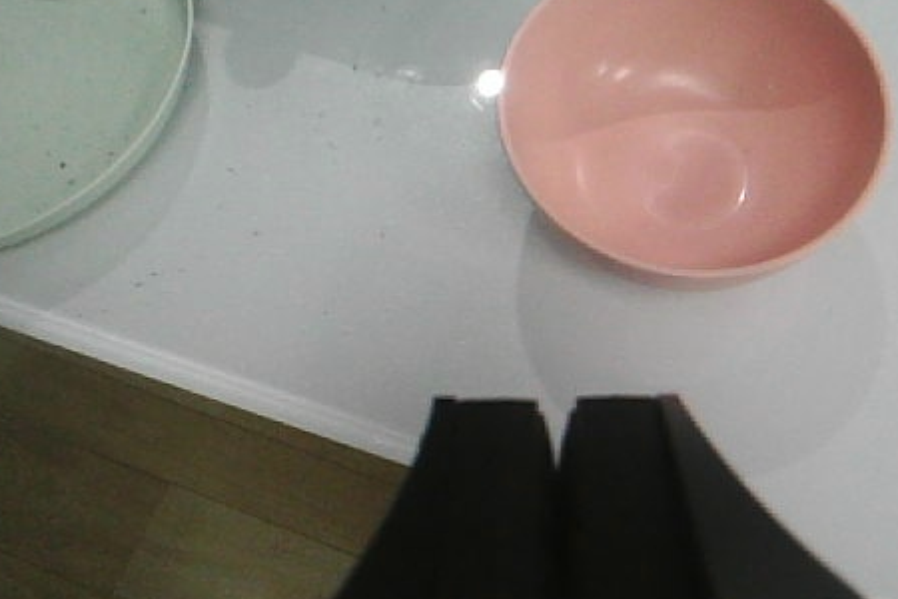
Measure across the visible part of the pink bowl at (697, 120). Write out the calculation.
Actual size: about 13.2 cm
Opposite edges: (501, 113), (887, 113)
Size in the image = 887 - 501 = 386 px
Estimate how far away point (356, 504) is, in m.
1.091
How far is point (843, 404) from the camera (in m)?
0.348
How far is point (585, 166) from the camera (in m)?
0.377
